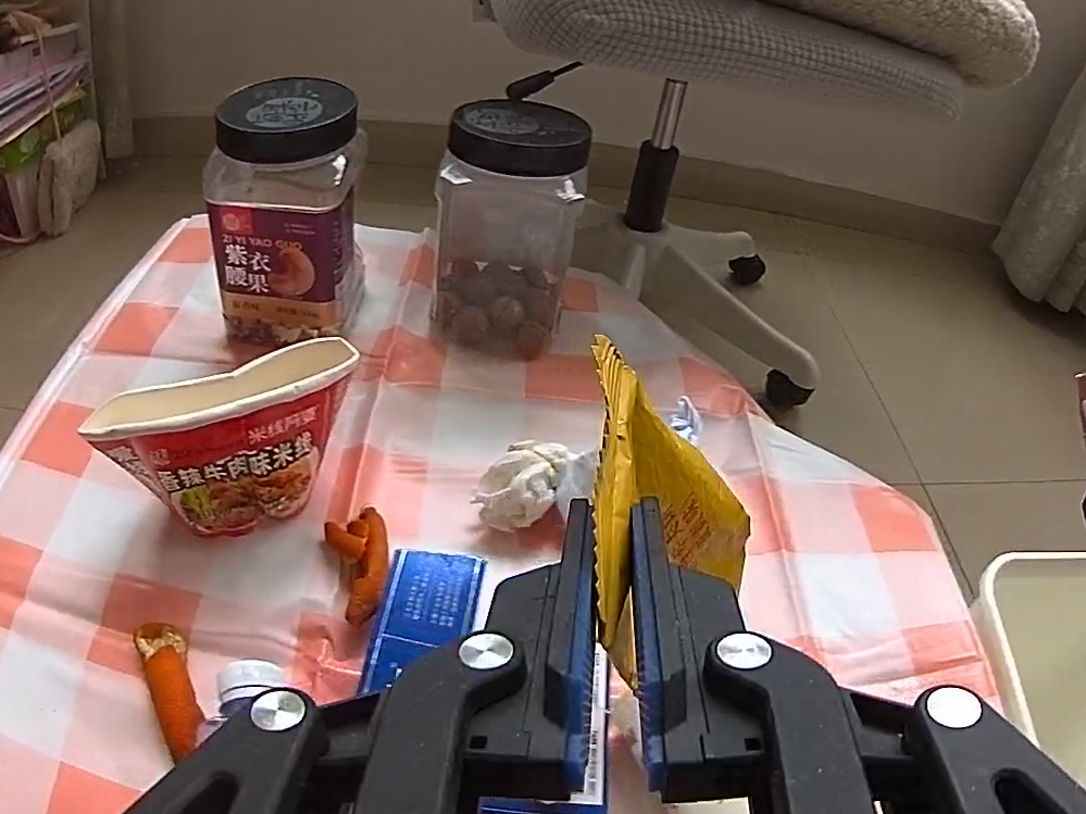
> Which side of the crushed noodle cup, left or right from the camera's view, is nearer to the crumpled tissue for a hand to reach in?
right
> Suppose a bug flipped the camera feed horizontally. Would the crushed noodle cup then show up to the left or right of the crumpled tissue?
right
